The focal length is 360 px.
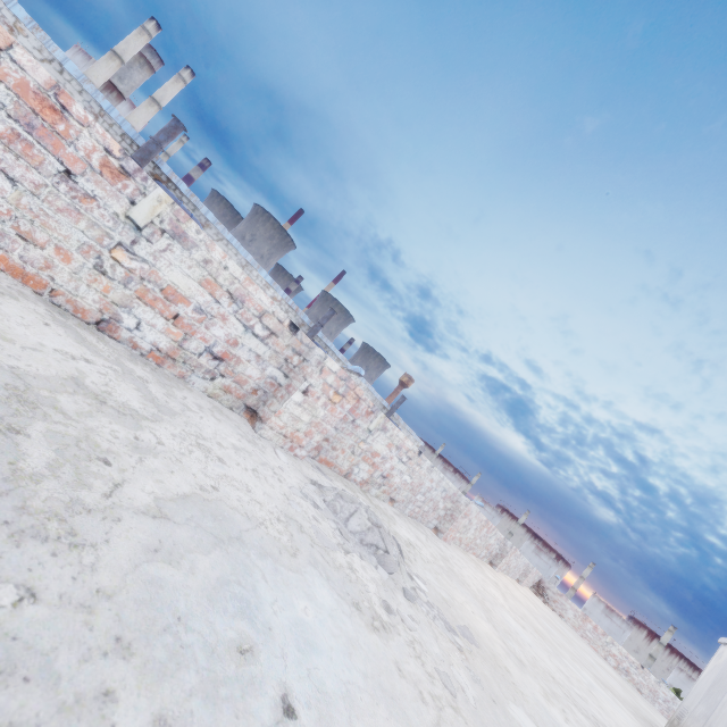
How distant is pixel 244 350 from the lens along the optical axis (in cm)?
258

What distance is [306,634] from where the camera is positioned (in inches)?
45.9

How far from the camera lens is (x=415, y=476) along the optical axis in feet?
16.1

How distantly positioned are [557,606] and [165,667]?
63.1 feet

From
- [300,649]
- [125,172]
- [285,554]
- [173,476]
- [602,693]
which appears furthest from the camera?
[602,693]

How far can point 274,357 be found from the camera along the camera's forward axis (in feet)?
9.02

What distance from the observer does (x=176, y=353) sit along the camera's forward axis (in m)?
2.31

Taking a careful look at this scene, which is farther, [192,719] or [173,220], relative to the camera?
[173,220]

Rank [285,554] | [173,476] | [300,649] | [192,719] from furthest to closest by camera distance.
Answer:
[285,554], [173,476], [300,649], [192,719]

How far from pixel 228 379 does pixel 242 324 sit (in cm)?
43

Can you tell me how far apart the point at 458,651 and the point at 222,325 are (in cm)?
246

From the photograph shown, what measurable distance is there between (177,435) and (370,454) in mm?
2671

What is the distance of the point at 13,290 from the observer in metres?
1.62

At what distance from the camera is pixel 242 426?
2607mm

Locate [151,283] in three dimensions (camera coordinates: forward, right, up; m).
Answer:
(2.05, -1.20, 0.45)

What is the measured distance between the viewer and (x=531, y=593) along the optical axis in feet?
43.4

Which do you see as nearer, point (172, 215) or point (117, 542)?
point (117, 542)

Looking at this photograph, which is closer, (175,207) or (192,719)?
(192,719)

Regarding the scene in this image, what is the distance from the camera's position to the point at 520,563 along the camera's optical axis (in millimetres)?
11836

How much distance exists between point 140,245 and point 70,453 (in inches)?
51.9

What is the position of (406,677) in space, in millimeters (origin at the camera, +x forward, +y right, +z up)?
(1418, 166, -1225)

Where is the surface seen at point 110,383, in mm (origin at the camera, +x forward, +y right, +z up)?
(1590, -1105, -87)

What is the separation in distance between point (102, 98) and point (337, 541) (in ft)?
68.2
